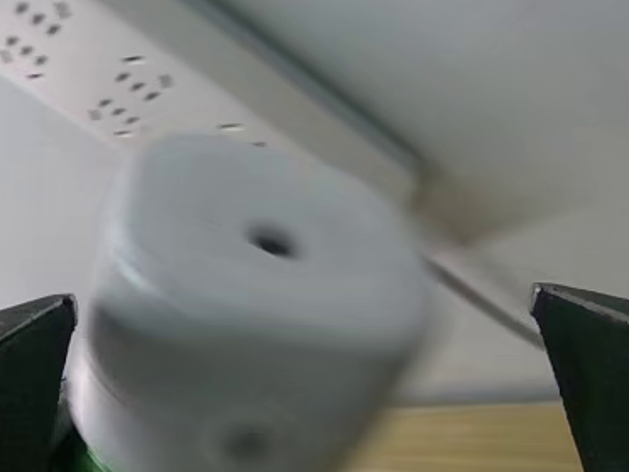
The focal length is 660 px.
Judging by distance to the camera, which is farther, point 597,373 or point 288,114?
point 288,114

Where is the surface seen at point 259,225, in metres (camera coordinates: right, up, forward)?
(-0.009, 0.001, 0.101)

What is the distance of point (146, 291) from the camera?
8.5 centimetres

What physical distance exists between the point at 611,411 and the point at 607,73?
15.2 cm

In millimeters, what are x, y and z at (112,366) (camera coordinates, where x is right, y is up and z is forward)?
(-29, -19, 92)

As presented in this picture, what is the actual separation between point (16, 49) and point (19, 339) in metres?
0.21

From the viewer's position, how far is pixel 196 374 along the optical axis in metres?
0.09

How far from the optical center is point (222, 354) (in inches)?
3.38

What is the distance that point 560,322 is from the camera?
0.319ft

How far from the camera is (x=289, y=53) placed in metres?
0.25

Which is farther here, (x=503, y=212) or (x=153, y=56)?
(x=503, y=212)

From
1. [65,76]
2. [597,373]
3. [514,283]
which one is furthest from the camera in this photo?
[514,283]

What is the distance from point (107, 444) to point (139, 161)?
0.04 metres

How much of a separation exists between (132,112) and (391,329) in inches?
7.95

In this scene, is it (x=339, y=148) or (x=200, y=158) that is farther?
(x=339, y=148)

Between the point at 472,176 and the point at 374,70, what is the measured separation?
6.1cm

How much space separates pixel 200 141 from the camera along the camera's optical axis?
0.363ft

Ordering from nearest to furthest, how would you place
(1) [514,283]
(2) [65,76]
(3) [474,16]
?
(3) [474,16]
(2) [65,76]
(1) [514,283]

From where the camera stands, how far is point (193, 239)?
9.2cm

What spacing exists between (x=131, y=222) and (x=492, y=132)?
7.20 inches

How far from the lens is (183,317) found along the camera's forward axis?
0.08 meters

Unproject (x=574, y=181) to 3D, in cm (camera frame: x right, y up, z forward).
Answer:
(9.4, 2.0, 25.0)

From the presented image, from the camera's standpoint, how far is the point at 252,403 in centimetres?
9.3
